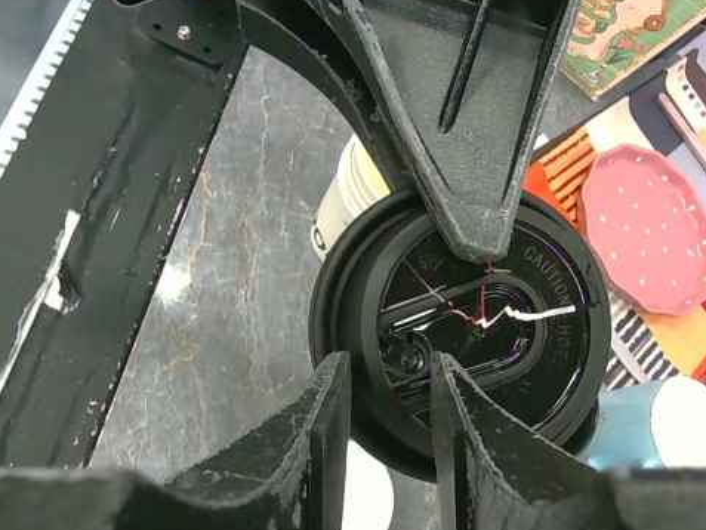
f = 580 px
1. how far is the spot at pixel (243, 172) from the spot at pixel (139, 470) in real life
23.6 cm.
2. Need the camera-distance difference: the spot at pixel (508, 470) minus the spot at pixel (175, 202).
-37.5 cm.
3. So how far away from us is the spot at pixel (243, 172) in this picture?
48.1 cm.
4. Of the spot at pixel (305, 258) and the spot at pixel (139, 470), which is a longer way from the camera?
The spot at pixel (305, 258).
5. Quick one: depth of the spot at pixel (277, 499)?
6.7 cm.
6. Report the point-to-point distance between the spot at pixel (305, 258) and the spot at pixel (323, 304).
32.2 cm.
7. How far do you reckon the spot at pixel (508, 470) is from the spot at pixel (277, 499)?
3.2 cm.
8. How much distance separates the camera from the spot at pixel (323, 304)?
15.8 cm.
